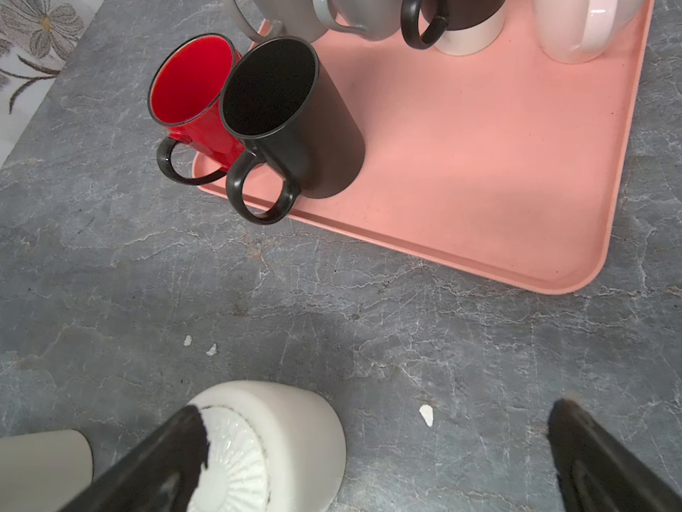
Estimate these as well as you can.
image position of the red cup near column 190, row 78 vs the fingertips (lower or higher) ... Higher
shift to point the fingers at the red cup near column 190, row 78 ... Left 17.0 cm, up 5.9 cm
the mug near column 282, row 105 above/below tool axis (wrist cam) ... Up 4.2 cm
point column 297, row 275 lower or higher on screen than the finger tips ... Higher
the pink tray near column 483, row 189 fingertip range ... 21.2 cm
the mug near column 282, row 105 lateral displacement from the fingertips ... Left 7.5 cm
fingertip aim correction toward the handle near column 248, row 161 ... Left 8.9 cm, up 1.5 cm
